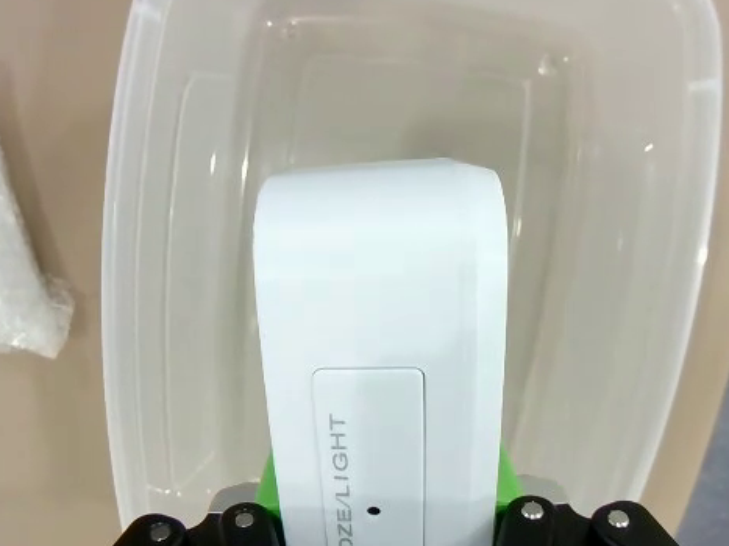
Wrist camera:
<question>Could you estimate how far the spot at (x=248, y=545) is from the camera (meters)? No need to be exact.</question>
<answer>About 0.10m from the camera.</answer>
<question>the spot at (x=419, y=484) further than 0.04m from cam
(yes/no)</question>
<answer>Yes.</answer>
<question>what is distance of the spot at (x=38, y=372) to the camera
In meters, please. No need to be exact.</question>
<answer>About 0.31m.</answer>
